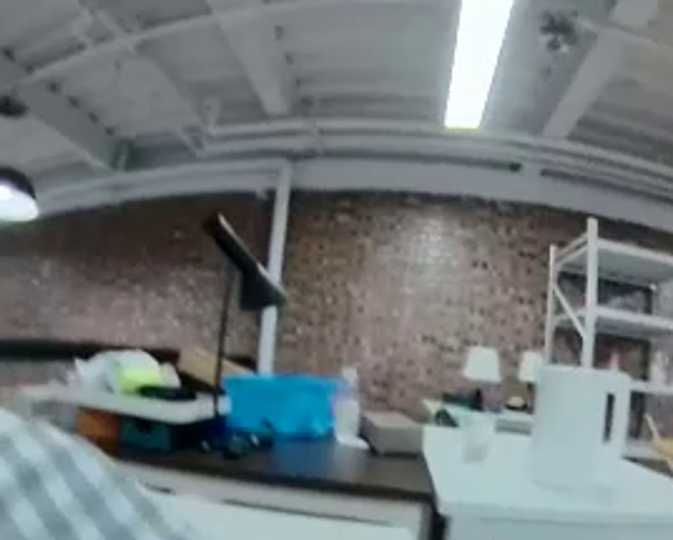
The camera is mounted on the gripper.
The estimated depth of the spot at (146, 151) from the camera is 3.7m.
The spot at (69, 182) is at a depth of 3.7m.
Seen from the camera, the spot at (420, 312) lies at a depth of 2.8m.
